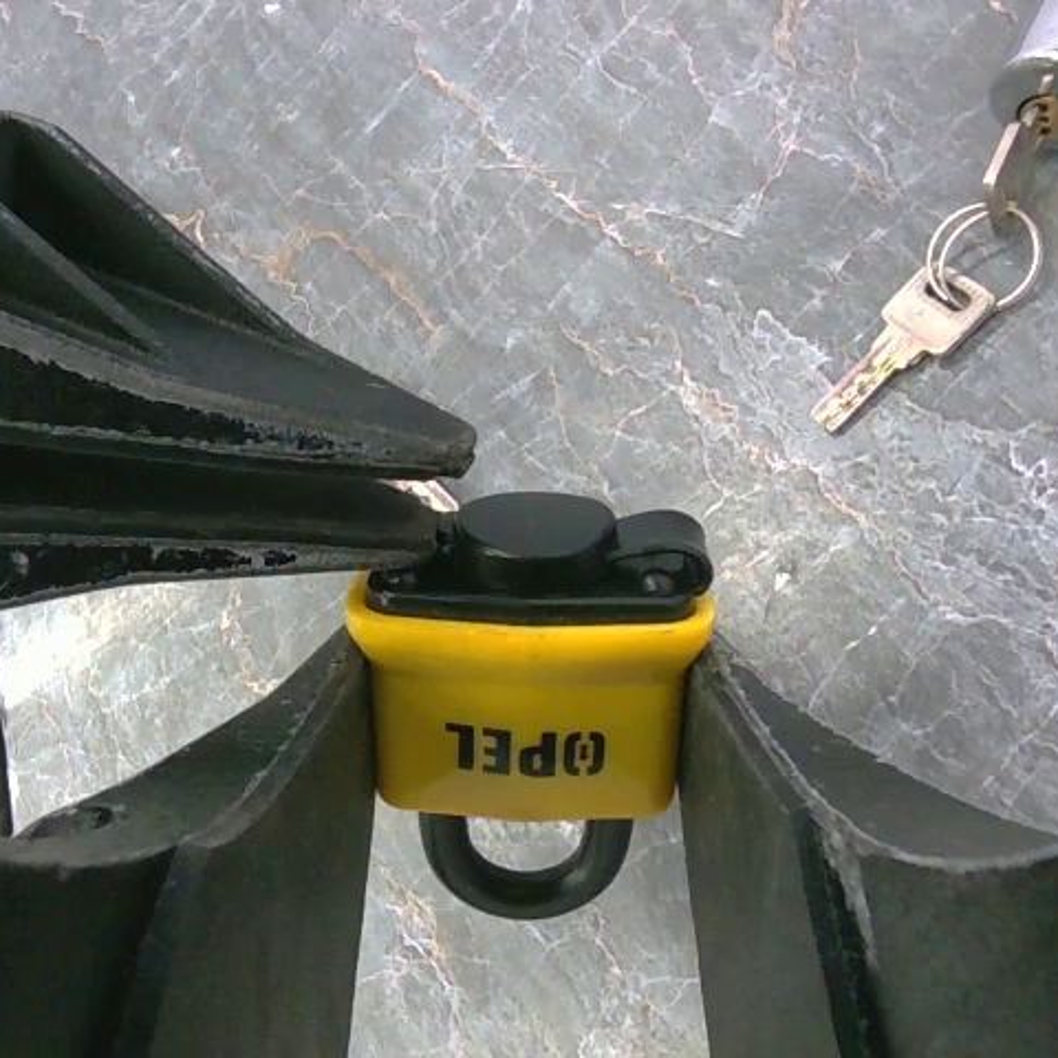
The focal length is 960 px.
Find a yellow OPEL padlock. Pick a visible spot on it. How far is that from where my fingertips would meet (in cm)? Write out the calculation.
Where the fingertips would meet: pixel (527, 639), depth ~ 15.0 cm
Yellow OPEL padlock: pixel (532, 640), depth ~ 12.3 cm
Forward = object depth - fingertip depth = 12.3 - 15.0 = -2.7 cm
Right of the fingertips ~ 0.1 cm
Down from the fingertips ~ -0.3 cm
Distance = sqrt(forward**2 + right**2 + down**2) = sqrt((-2.7)**2 + 0.1**2 + (-0.3)**2) = 2.7 cm
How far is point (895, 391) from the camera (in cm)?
19.3
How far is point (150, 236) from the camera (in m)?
0.129
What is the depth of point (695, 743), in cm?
11.9
